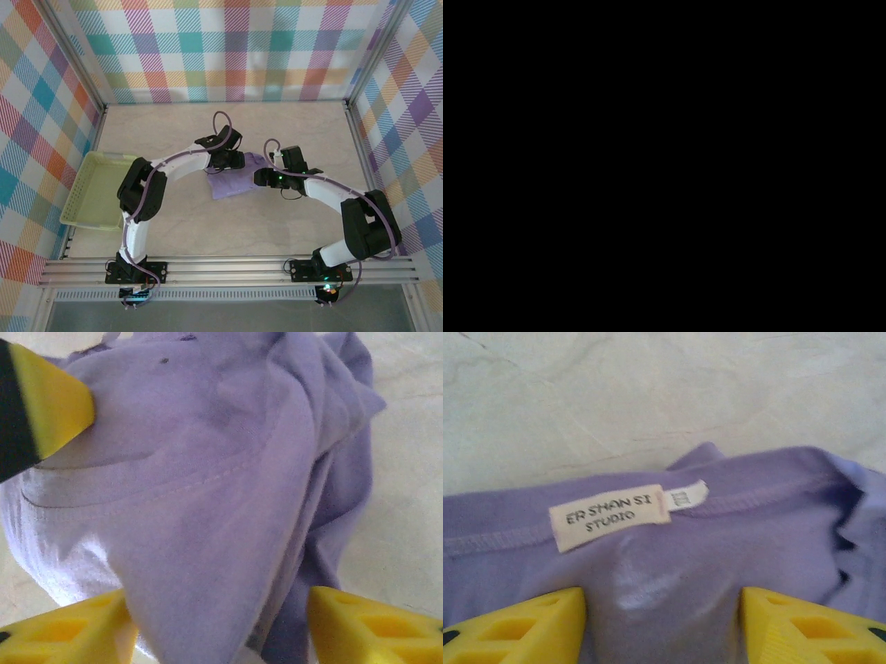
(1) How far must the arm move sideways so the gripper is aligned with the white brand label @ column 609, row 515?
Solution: 1.9 cm to the left.
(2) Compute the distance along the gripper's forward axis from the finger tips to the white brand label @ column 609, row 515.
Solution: 1.9 cm.
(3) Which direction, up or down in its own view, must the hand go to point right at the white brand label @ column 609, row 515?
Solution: Up.
